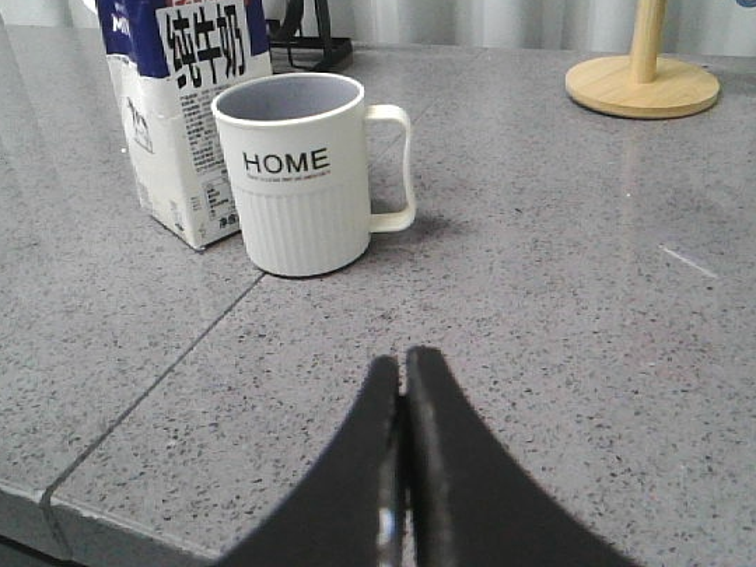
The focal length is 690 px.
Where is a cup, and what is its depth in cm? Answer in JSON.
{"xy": [291, 129], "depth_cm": 34.6}
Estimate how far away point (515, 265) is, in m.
0.393
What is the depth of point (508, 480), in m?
0.075
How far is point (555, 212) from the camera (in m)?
0.442
